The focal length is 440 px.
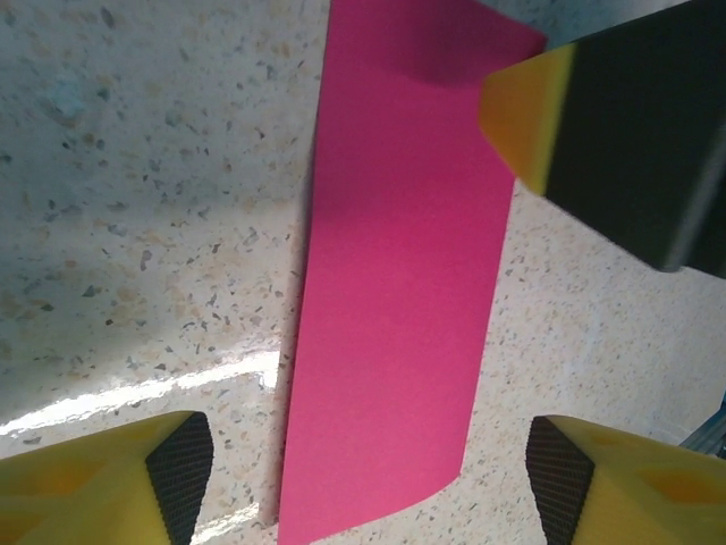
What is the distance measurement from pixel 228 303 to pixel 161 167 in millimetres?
40

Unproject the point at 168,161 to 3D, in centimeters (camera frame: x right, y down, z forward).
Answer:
(-4.6, -2.6, 10.4)

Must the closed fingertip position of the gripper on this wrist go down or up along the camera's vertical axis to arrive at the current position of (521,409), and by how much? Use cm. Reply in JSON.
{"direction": "down", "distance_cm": 4.0}

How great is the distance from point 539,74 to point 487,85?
0.083 feet

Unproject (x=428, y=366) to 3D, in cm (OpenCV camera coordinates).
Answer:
(2.6, 3.7, 17.6)

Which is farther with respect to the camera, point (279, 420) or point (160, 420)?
point (279, 420)

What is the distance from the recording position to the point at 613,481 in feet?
0.204

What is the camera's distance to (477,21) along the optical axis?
14.8 centimetres

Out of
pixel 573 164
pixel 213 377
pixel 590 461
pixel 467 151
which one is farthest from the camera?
pixel 467 151

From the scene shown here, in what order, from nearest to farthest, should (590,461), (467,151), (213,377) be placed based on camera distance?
(590,461), (213,377), (467,151)

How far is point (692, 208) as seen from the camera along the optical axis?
3.67 inches

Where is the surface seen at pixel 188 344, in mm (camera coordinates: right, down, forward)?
(-47, 20, 119)

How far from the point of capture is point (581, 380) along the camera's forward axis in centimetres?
27.4

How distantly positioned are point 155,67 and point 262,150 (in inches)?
1.20

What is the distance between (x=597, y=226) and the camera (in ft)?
0.348

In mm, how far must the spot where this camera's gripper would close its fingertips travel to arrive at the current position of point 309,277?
56

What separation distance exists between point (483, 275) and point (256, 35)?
124mm

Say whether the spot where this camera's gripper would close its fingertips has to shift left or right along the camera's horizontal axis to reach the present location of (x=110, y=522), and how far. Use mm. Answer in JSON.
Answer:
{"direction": "left", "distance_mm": 35}

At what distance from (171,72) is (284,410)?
0.335ft

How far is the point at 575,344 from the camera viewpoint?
0.257 meters

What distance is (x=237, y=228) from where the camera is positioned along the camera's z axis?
0.118 meters

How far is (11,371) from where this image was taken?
96 millimetres

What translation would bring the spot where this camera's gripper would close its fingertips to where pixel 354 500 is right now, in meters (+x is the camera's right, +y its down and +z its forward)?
(-0.005, 0.054, 0.077)

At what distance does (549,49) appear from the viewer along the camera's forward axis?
174 millimetres

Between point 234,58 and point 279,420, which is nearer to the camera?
point 234,58

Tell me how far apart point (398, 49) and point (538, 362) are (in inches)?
6.91
